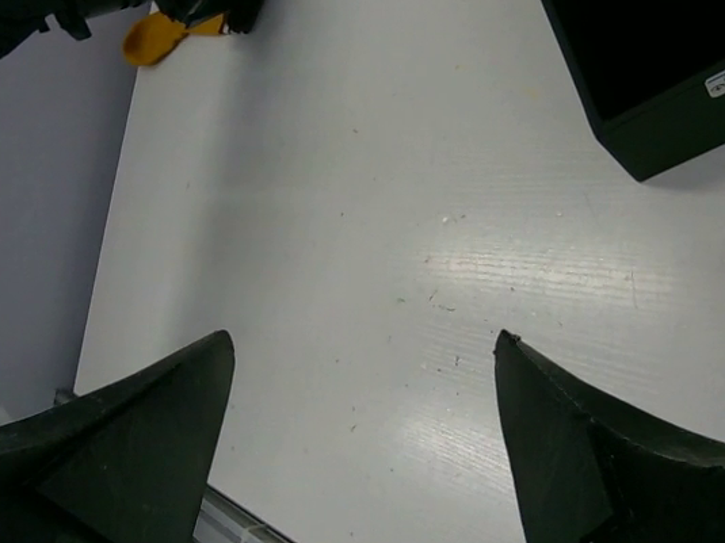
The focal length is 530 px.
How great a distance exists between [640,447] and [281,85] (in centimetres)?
55.2

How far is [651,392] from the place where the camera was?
0.283 meters

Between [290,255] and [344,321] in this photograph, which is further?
[290,255]

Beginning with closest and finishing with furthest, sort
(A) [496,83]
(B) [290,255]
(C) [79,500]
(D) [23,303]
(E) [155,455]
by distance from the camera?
(C) [79,500]
(E) [155,455]
(A) [496,83]
(B) [290,255]
(D) [23,303]

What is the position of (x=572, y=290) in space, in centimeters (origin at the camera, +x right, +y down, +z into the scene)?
(12.9, 1.2, 32.2)

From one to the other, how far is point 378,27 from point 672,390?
0.377 m

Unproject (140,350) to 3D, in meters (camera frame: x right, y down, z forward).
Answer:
(-0.280, 0.099, 0.677)

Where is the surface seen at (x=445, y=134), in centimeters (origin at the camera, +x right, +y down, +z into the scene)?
(6.3, -10.5, 40.7)

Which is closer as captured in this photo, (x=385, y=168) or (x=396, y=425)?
(x=396, y=425)

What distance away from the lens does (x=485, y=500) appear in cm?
33.7

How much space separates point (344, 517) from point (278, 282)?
0.716 ft

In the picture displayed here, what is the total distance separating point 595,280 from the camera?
0.313m

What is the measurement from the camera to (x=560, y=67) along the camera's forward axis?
0.351 m

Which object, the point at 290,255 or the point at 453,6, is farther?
the point at 290,255

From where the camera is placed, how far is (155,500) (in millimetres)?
100

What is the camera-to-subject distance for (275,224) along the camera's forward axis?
530 mm

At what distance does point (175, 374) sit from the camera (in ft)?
0.363

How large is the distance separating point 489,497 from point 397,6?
0.401m

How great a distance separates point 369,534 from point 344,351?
140 millimetres

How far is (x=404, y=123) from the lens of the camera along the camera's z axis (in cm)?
43.7

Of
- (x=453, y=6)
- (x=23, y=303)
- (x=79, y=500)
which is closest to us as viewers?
(x=79, y=500)

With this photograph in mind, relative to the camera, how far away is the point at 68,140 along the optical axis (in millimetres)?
800

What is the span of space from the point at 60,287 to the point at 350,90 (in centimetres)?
57.9
